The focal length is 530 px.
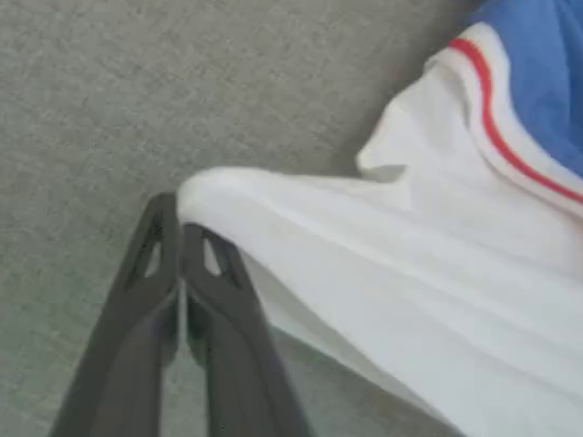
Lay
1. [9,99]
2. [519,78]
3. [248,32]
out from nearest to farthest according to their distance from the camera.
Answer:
[9,99], [248,32], [519,78]

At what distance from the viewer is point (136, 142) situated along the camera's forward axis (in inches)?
5.35

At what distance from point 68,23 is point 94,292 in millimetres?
73

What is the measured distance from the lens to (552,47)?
0.578 feet

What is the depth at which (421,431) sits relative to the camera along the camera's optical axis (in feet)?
0.60

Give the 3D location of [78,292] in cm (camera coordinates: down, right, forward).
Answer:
(2.0, -5.6, 13.3)

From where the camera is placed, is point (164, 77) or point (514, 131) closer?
point (164, 77)

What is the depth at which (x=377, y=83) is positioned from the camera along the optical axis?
16.4 centimetres

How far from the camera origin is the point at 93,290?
13.4cm

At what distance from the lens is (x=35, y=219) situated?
0.416ft

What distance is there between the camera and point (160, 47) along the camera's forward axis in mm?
137

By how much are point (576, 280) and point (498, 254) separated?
3.2cm

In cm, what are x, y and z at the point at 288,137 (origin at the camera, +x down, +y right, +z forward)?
(-2.3, -0.1, 15.3)

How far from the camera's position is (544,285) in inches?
6.76

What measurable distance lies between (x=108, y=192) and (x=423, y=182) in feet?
0.29

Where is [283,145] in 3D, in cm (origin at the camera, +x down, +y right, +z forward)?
(-2.1, -0.3, 15.3)

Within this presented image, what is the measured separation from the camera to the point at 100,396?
63 millimetres

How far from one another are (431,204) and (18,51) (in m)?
0.12

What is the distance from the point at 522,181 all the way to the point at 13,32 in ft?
0.50

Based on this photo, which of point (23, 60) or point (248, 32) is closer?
point (23, 60)

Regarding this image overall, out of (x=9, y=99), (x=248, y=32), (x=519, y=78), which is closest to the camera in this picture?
(x=9, y=99)

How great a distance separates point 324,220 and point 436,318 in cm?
4.5
